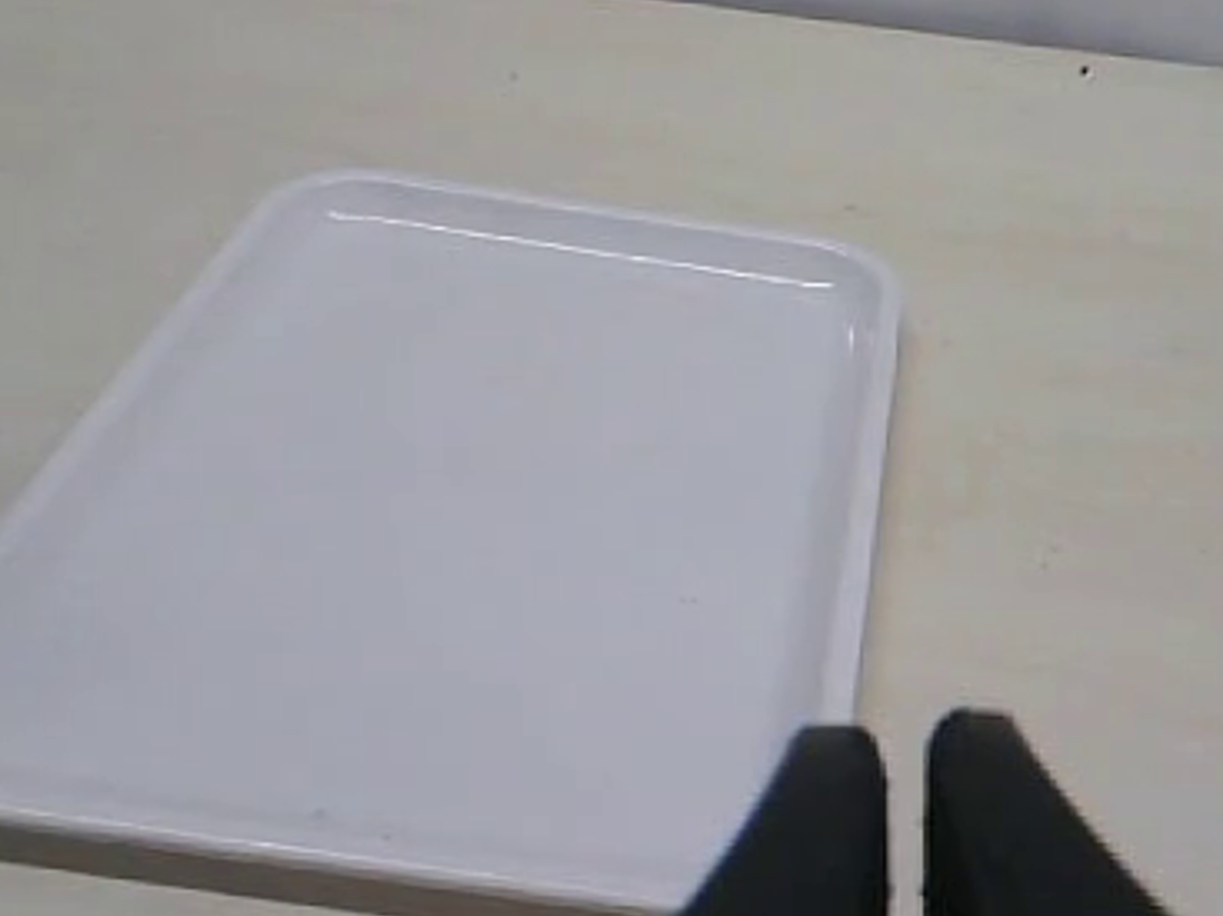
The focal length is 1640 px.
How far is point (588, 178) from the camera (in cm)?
56.5
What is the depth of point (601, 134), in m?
0.591
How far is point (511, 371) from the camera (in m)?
0.464
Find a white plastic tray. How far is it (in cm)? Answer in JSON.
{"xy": [448, 564], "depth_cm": 39.7}
